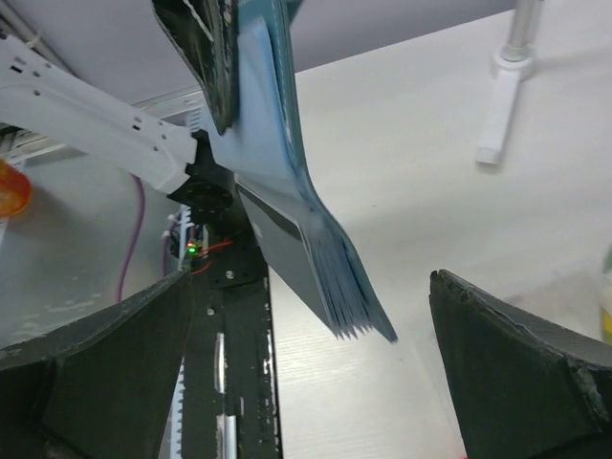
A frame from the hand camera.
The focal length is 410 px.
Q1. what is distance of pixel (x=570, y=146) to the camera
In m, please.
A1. 0.507 meters

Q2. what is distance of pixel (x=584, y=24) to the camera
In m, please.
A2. 0.589 meters

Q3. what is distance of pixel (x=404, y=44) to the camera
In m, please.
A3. 0.666 meters

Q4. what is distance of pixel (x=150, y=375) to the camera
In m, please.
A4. 0.110 meters

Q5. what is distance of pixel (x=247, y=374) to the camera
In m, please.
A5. 0.484 meters

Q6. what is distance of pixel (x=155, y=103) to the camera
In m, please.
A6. 0.767 meters

